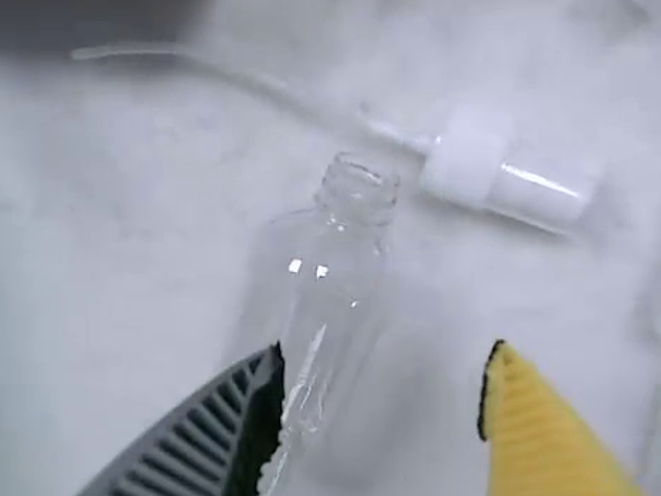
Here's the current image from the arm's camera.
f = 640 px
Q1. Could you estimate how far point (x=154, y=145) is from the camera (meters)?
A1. Around 0.206 m

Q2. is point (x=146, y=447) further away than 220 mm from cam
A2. No

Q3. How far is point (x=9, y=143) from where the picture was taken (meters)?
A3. Around 0.229 m

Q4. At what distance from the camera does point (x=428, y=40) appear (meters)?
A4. Around 0.165 m

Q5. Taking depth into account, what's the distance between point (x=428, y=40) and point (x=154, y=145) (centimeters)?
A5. Around 9.3 cm

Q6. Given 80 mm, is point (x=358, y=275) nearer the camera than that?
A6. No

